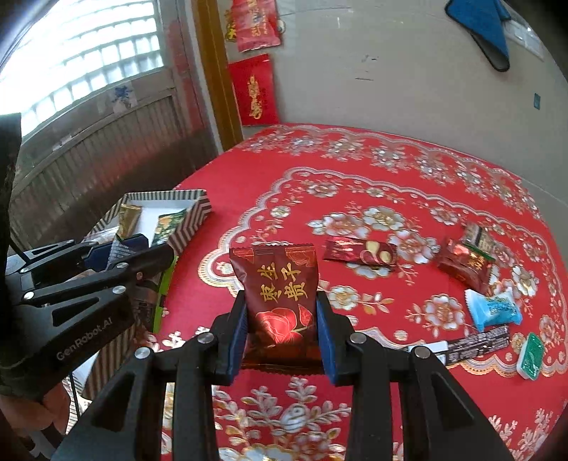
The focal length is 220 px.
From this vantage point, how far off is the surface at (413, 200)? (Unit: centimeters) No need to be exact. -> 30 cm
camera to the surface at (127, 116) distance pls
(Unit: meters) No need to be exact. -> 0.41 m
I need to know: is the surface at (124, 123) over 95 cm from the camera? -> no
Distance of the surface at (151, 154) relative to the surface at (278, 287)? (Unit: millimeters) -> 627 mm
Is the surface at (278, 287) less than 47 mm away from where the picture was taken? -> no
